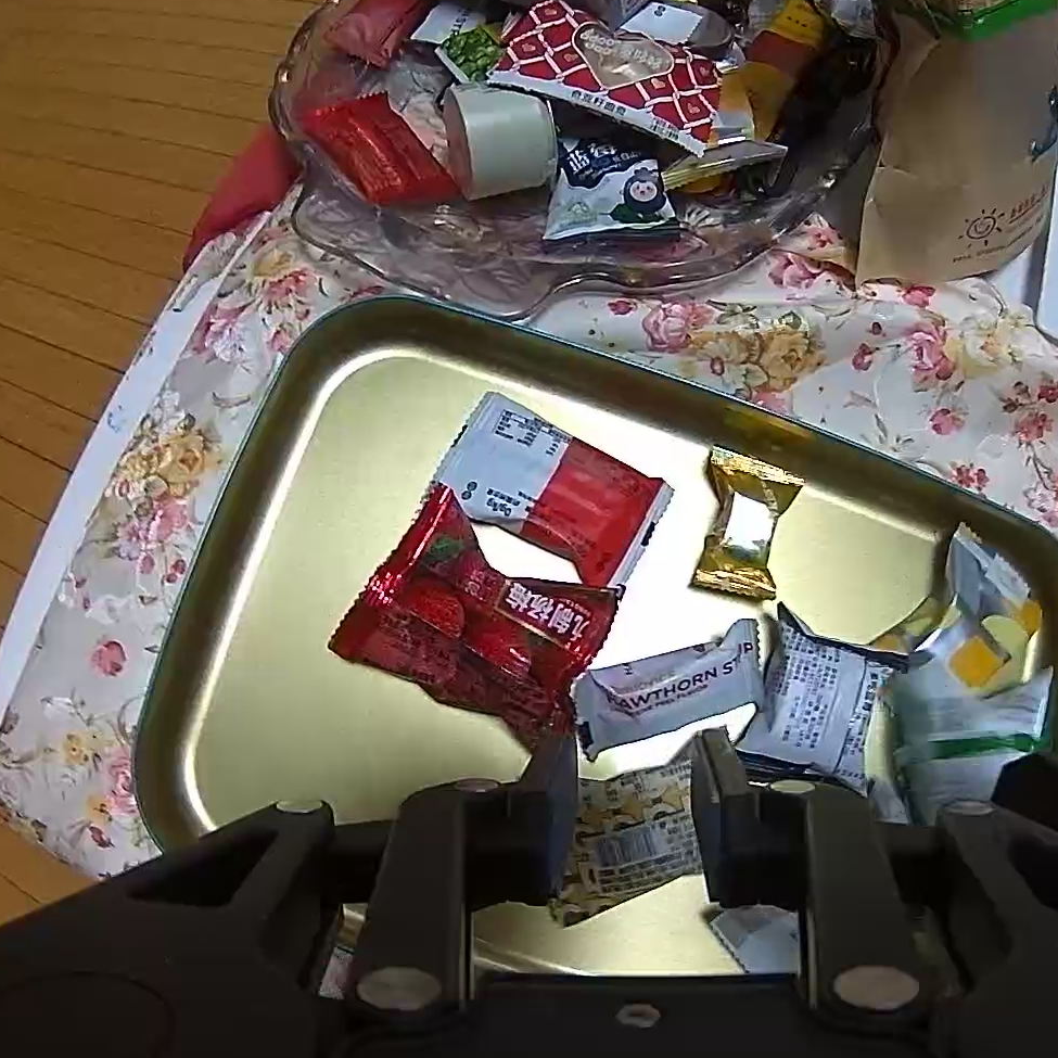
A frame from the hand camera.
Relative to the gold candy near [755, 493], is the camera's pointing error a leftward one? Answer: Yes.
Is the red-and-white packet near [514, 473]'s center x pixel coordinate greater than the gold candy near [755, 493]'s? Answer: No.
